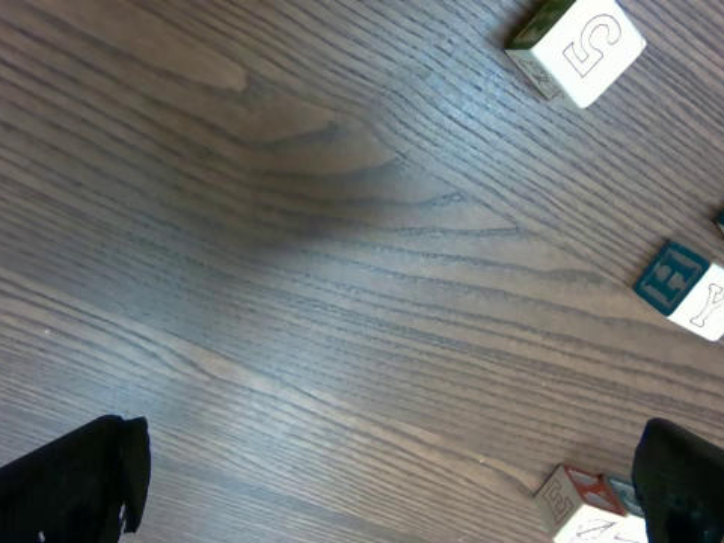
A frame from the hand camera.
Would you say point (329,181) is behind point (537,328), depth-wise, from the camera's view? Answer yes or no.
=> no
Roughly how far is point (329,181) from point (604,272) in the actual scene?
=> 13.9 centimeters
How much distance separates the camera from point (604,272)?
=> 23.5 centimeters
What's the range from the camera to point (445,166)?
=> 20.8 centimeters
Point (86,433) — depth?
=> 8.2 centimeters
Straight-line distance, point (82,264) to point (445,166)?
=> 16.1 centimeters
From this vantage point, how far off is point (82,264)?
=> 21.2 centimeters
